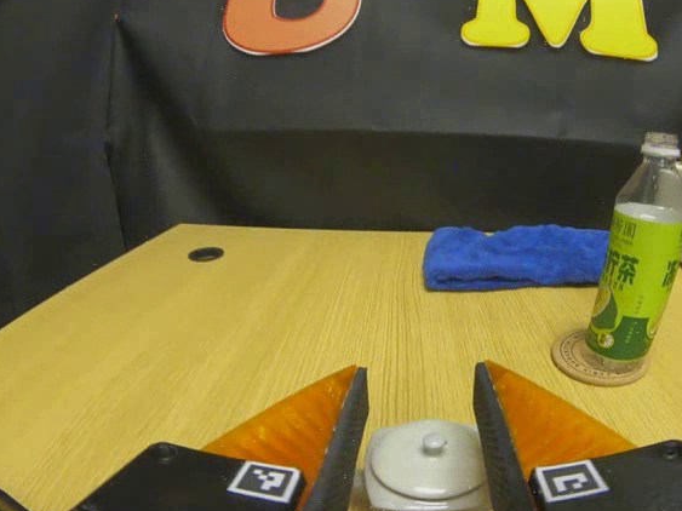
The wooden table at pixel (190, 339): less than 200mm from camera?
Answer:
nope
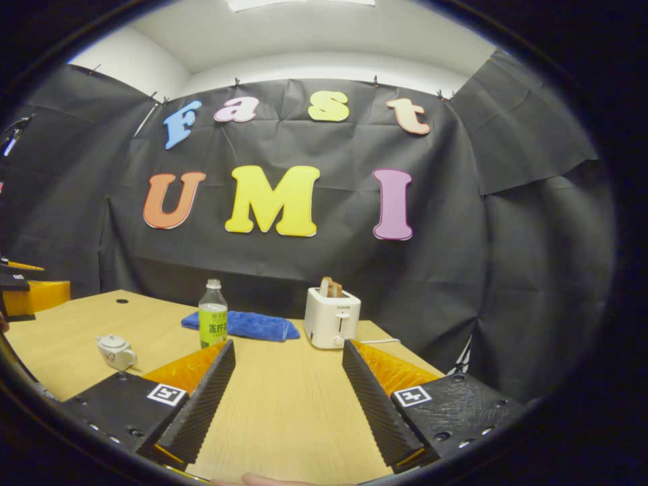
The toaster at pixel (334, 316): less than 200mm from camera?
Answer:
nope
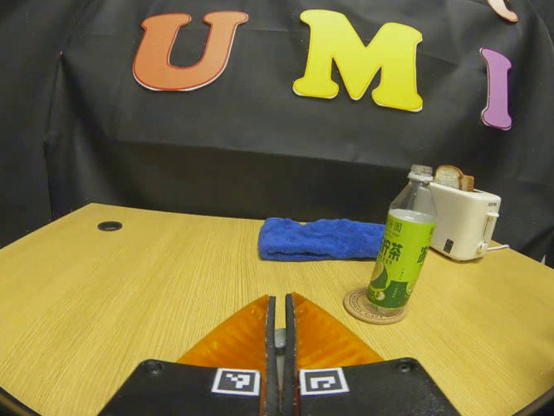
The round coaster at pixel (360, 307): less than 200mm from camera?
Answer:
nope
